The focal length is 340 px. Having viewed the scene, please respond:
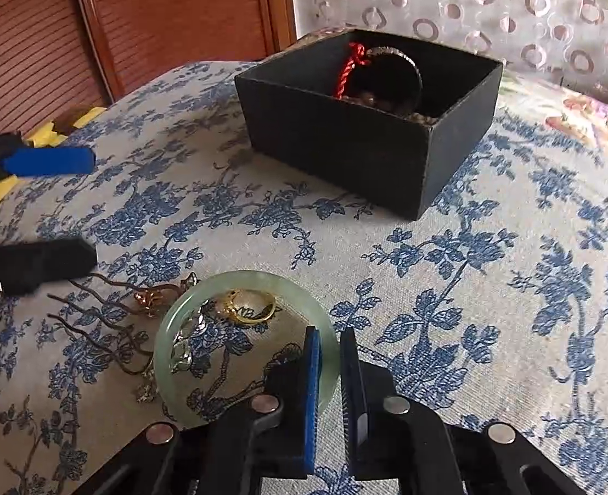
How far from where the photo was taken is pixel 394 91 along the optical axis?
0.755ft

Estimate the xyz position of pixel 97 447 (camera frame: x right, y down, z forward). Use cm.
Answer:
(-9.2, 8.6, 10.8)

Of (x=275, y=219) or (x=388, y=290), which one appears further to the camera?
(x=275, y=219)

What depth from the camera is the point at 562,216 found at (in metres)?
0.154

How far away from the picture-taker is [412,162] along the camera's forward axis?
0.457 feet

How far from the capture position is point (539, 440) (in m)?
0.088

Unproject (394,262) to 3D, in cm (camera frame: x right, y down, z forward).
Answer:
(4.1, 0.7, 15.1)

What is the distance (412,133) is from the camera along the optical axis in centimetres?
12.8

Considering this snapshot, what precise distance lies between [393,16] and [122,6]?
1.596 metres

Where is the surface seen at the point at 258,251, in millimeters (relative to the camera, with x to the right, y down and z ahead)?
(-23, 2, 167)

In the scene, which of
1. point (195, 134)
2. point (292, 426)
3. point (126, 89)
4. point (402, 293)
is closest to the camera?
point (292, 426)

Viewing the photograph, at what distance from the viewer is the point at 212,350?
0.135 metres

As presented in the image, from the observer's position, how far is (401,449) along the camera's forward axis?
0.217 feet

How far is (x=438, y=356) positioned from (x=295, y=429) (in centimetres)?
7.2

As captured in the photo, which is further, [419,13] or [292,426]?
[419,13]

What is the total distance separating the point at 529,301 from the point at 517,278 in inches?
0.53

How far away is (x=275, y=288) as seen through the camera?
137mm

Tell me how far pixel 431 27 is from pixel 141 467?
84.21 inches

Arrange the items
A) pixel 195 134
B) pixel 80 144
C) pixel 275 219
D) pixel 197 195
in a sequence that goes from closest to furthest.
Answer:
1. pixel 275 219
2. pixel 197 195
3. pixel 195 134
4. pixel 80 144

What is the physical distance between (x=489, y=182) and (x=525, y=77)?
115.6 centimetres

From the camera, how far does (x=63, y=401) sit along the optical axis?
12.3cm

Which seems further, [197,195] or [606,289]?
[197,195]

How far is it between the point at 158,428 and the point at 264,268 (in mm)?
99
